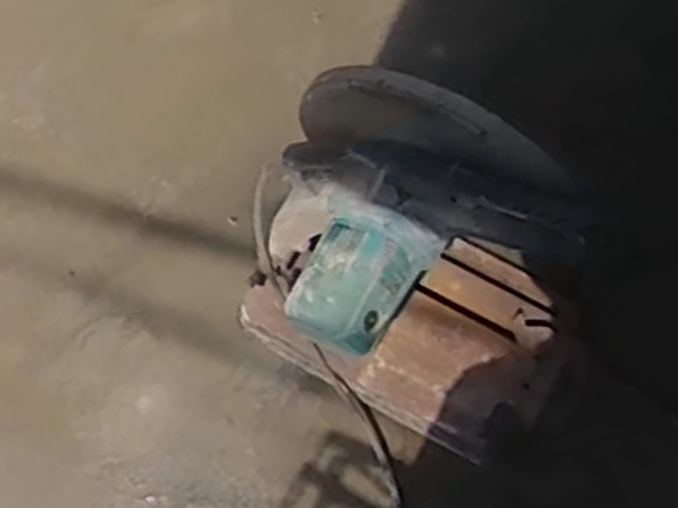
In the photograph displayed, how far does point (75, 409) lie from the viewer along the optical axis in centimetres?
131.5

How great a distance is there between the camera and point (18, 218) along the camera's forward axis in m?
1.431

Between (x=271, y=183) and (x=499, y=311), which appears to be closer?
(x=271, y=183)

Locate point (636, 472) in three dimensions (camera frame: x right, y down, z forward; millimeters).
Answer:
(404, 297, 1250)

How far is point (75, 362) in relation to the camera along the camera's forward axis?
1.342 meters

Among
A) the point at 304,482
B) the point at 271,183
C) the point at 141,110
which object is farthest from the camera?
the point at 141,110

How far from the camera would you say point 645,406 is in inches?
49.24

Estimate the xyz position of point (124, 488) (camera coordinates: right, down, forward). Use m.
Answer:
(-0.304, 0.333, 1.287)

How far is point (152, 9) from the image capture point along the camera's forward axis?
1520mm

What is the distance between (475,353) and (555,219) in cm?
47.5

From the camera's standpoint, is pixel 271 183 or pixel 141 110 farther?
pixel 141 110

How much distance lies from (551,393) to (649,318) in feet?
0.685

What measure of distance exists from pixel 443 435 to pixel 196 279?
428mm

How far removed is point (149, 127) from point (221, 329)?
35.5 centimetres

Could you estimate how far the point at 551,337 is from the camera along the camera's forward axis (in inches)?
47.54

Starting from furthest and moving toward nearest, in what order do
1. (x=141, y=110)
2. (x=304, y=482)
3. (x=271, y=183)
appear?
(x=141, y=110)
(x=304, y=482)
(x=271, y=183)

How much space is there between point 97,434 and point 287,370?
0.288m

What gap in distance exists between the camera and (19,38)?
59.78 inches

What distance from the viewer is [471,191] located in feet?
2.847

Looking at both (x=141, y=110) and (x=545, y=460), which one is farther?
(x=141, y=110)

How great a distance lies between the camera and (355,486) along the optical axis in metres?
1.293

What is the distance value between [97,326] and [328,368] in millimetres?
357

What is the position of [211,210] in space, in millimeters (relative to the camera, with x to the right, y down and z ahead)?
(-198, -67, 1407)
